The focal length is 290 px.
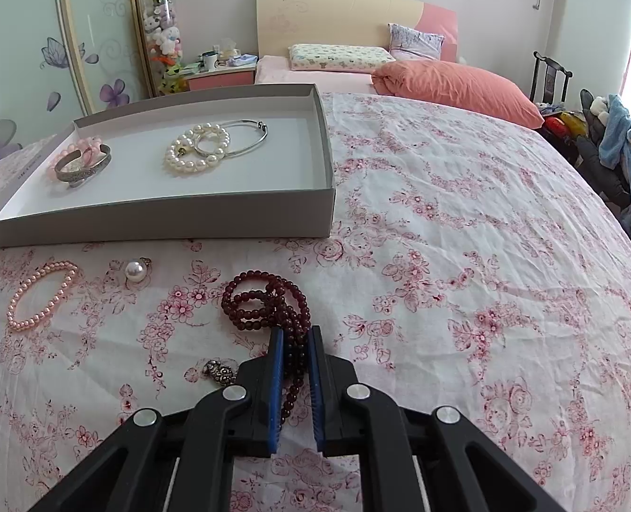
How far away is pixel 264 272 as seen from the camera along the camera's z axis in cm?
15.1

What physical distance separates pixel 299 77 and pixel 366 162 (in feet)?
4.69

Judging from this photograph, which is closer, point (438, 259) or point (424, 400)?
point (424, 400)

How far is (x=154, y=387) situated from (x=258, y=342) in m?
0.05

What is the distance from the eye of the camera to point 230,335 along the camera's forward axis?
12.9cm

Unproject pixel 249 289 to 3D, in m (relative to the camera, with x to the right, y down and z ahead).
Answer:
(-0.034, 0.017, 0.146)

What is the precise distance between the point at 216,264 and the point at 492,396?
0.532ft

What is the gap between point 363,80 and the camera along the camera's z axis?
1.36m

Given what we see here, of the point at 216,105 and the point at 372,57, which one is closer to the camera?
the point at 216,105

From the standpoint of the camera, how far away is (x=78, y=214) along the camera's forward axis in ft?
0.45

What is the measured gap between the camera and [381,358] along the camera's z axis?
12.5cm

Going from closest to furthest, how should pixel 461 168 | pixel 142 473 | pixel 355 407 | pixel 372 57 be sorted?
pixel 142 473 < pixel 355 407 < pixel 461 168 < pixel 372 57

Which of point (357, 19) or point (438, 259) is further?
point (357, 19)

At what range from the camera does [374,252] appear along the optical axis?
0.17 metres

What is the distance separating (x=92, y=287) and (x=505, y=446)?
24.2 centimetres

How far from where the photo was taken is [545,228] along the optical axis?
0.20m

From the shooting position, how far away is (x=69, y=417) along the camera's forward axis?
0.09 meters

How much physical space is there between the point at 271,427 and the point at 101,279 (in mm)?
148

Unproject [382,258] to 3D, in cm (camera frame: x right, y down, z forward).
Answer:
(3.8, 0.1, 16.4)

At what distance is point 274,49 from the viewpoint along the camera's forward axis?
5.472ft

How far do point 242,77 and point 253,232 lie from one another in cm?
186.2

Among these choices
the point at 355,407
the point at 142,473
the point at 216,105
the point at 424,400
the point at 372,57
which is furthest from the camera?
the point at 372,57

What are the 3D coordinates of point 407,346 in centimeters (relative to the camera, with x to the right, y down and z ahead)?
(4.4, 4.2, 12.9)
